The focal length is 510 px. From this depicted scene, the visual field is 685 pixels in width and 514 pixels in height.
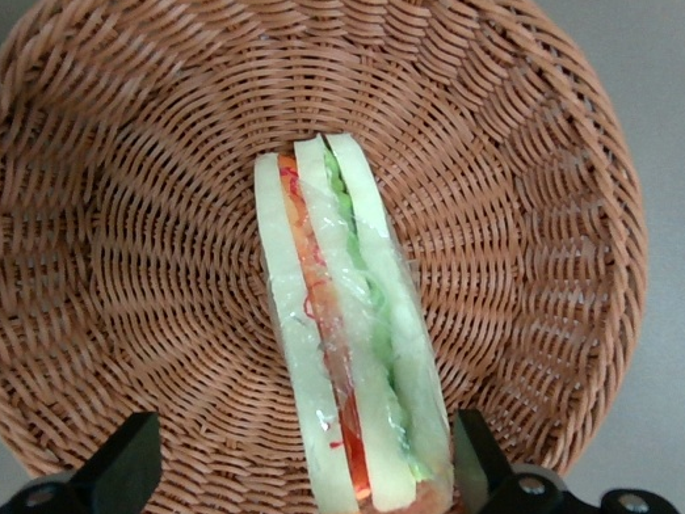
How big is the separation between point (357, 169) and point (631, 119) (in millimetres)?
151

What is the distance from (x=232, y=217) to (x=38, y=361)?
4.38 inches

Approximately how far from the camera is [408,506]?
0.19 metres

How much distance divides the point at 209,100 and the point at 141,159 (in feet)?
0.14

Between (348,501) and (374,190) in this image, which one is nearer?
(348,501)

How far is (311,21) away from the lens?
226 millimetres

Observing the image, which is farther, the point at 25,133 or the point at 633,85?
the point at 633,85

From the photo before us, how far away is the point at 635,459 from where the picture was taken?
280 mm

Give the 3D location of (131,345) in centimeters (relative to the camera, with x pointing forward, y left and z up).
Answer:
(26.7, 10.8, -4.5)

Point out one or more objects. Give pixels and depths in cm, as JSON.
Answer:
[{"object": "sandwich", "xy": [349, 349], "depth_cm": 18.6}, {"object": "basket", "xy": [106, 171], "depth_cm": 24.8}]

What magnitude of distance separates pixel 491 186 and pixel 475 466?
0.16 metres

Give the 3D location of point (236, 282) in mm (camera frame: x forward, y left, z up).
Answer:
(260, 53, -13)

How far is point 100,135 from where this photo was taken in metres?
0.24

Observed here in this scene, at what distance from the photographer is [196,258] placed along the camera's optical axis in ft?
0.84

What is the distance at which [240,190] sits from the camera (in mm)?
253

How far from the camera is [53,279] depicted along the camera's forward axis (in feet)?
0.82

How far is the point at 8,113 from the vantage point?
0.21 metres

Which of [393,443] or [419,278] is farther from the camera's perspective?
[419,278]
